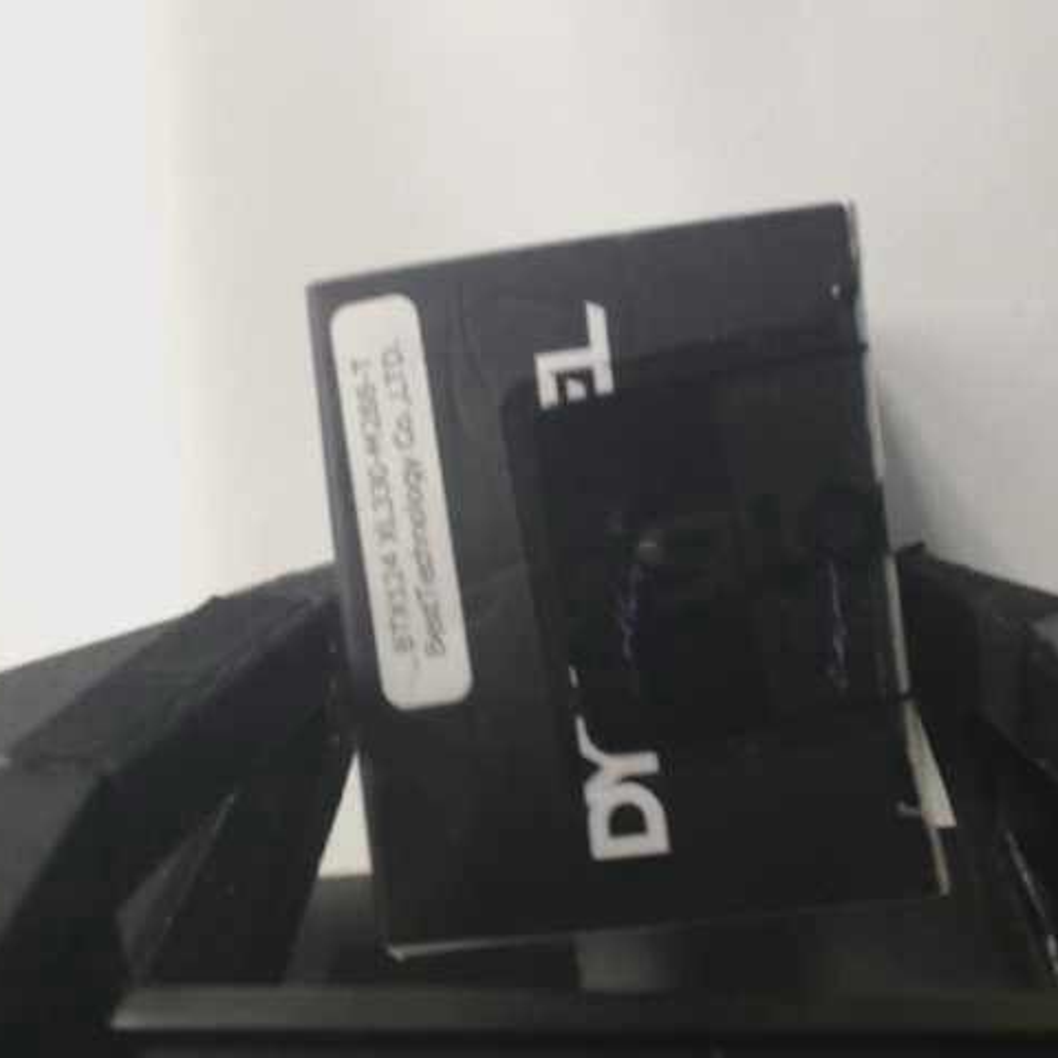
Query: Let me know whether the box at [622, 607] exceeds 7 centimetres in width. Answer yes or no.
Result: No.
